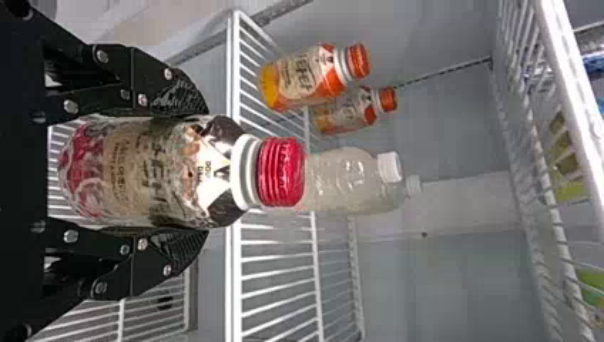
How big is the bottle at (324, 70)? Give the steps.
Physical span ≈ 13.4 cm
Edges: (262, 95), (368, 54)
Apparent span = √((368 - 262)² + (95 - 54)²) = 114 px
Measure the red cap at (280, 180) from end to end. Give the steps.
Physical span ≈ 3.6 cm
Edges: (280, 138), (280, 205)
Apparent span = 205 - 138 = 67 px
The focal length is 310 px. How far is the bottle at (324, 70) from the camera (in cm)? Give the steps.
Distance = focal length × physical span / apparent span = 310 × 13.4 / 114 = 36.4 cm
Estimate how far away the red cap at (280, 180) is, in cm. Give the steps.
Distance = focal length × physical span / apparent span = 310 × 3.6 / 67 = 16.7 cm
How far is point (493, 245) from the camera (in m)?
0.49
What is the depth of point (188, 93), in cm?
16.6
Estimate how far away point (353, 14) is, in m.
0.41
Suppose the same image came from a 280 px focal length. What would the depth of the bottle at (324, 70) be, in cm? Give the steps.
Distance = focal length × physical span / apparent span = 280 × 13.4 / 114 = 32.9 cm
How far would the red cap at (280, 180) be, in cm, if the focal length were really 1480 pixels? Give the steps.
Distance = focal length × physical span / apparent span = 1480 × 3.6 / 67 = 79.5 cm
